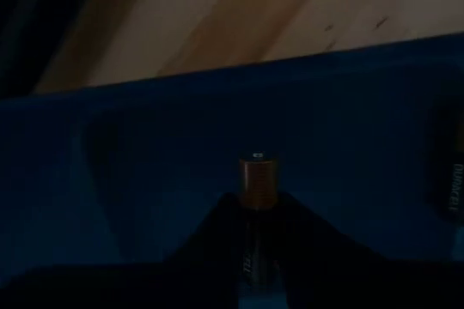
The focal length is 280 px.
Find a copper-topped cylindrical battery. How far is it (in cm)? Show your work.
Location: (259, 166)
Opposite edges: (241, 181), (277, 181)
Apparent size = 277 - 241 = 36 px
True size: about 1.2 cm
Distance = focal length * true size / apparent size = 280 * 1.2 / 36 = 9.3 cm
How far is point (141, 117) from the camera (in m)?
0.117
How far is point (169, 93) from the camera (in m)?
0.114
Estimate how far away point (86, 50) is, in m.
0.109
